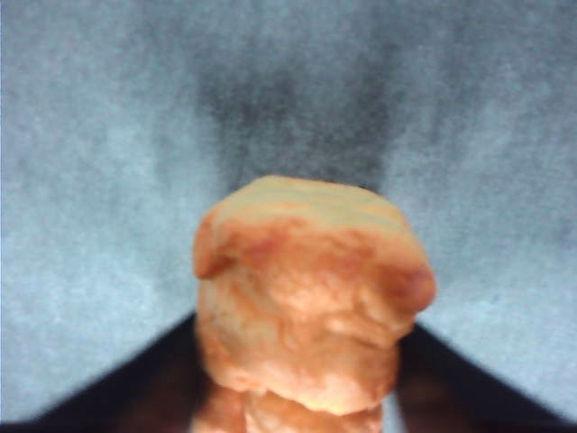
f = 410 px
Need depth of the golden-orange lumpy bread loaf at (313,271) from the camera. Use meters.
About 0.075 meters
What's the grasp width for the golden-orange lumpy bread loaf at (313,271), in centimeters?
About 4.8 centimeters
